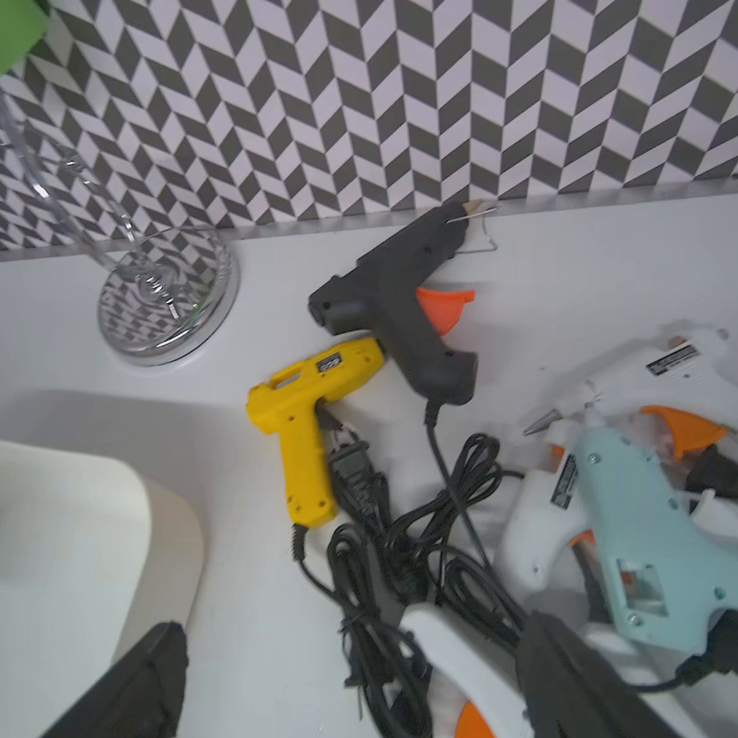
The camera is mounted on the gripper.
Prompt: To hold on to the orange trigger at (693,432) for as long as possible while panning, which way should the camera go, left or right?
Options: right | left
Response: right

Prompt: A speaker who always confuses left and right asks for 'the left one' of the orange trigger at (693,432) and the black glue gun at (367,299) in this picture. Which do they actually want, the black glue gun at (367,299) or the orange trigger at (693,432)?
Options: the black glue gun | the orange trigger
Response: the orange trigger

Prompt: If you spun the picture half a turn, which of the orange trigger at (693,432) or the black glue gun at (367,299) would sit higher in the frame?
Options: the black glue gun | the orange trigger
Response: the orange trigger

